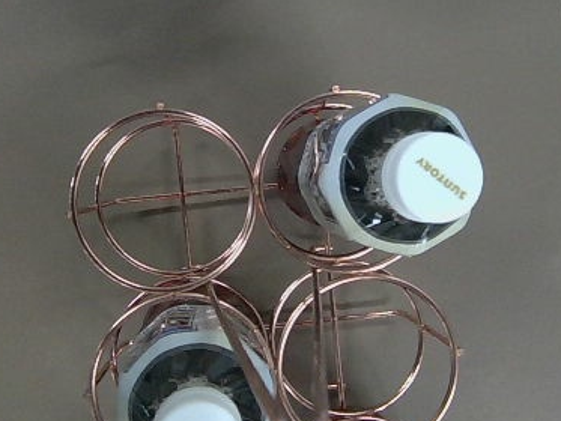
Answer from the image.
**Q: distance between the spot at pixel <522, 39> and the spot at pixel <167, 197>? [cm] Just the number.**
25.9

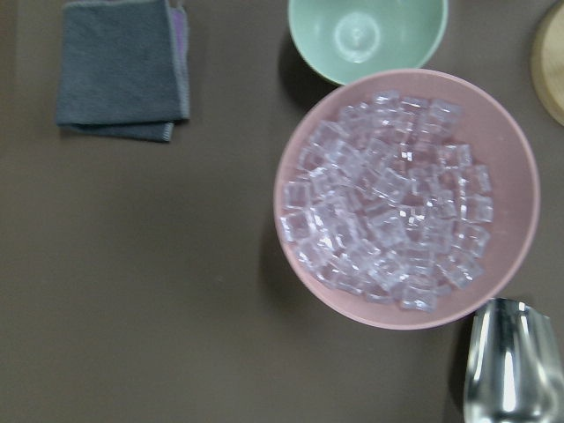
**Q: distance between the spot at pixel <149, 156> and the spot at pixel <357, 55>? [cm] Just the number.**
22.5

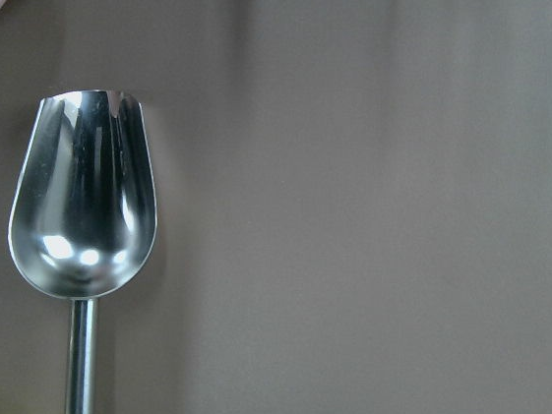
**Q: distance between the spot at pixel <191, 398> and the spot at pixel <240, 206>? [cm] Just the number.**
15.6

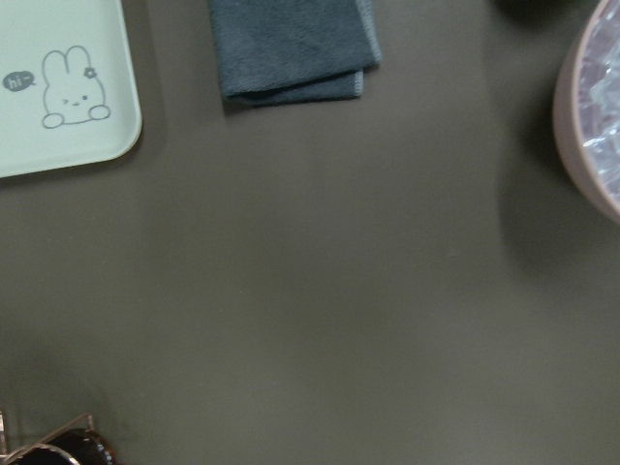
**Q: distance between the spot at pixel <489, 343> and the spot at pixel <28, 22>? [cm] Just the number.**
46.4

